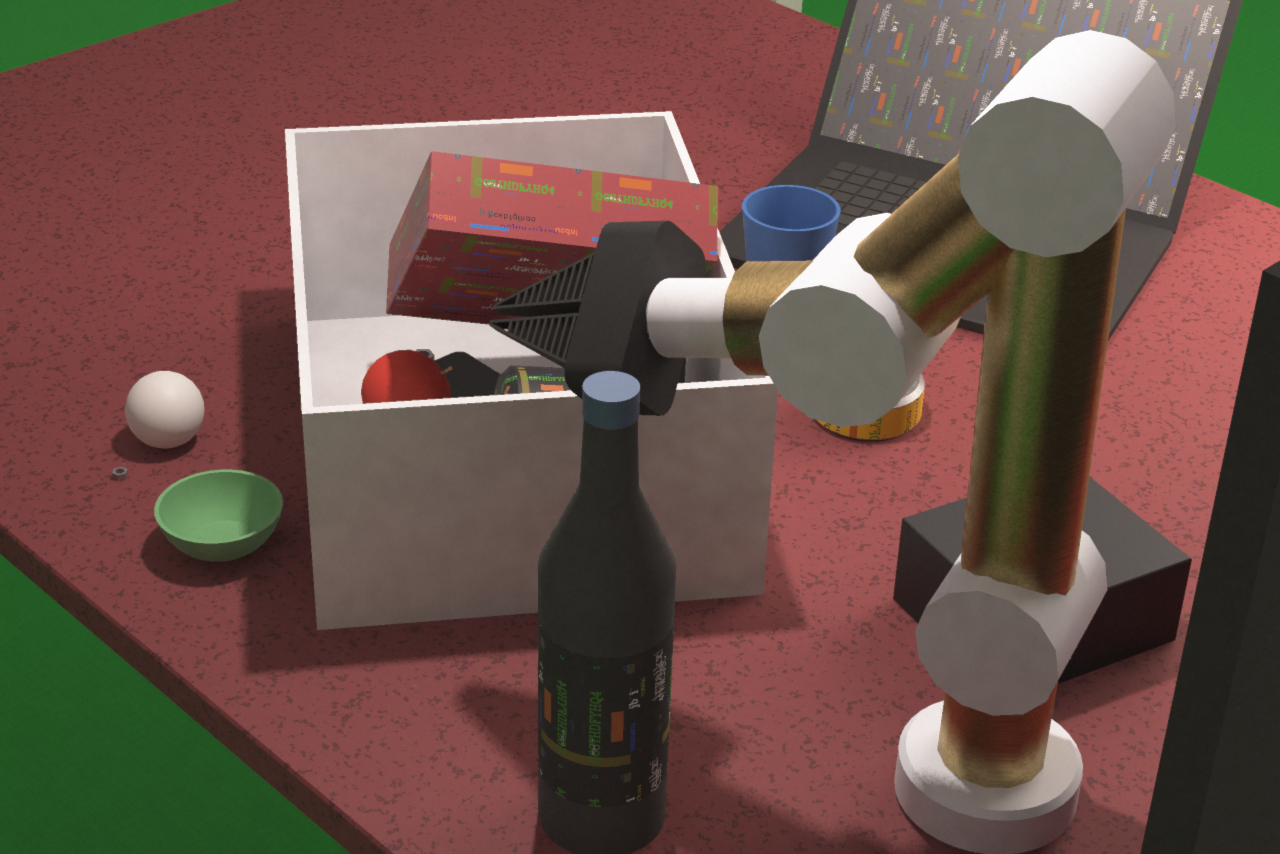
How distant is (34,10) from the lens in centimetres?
441.5

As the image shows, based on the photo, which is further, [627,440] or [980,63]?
[980,63]

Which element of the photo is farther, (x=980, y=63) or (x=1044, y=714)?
(x=980, y=63)

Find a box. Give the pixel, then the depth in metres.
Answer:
(519,229), 1.474 metres

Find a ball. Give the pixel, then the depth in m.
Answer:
(164, 409), 1.577 m

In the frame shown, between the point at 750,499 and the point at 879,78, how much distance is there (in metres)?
0.697

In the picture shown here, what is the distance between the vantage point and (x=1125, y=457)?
163.7 centimetres

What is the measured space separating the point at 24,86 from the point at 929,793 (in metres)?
1.261

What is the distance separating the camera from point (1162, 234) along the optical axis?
1906 millimetres

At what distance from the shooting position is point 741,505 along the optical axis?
1.442 metres

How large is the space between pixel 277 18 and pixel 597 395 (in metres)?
1.264

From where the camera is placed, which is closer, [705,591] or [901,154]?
[705,591]

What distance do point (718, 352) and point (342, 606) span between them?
1.178ft

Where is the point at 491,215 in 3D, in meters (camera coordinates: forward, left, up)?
(1.471, 0.100, 0.142)

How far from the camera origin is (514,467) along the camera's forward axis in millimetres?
1396

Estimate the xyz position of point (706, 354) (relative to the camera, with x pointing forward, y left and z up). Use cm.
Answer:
(122.6, -3.7, 4.1)

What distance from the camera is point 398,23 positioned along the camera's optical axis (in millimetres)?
2273

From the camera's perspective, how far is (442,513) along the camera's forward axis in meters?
1.407

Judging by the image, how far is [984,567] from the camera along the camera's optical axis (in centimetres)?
120.6
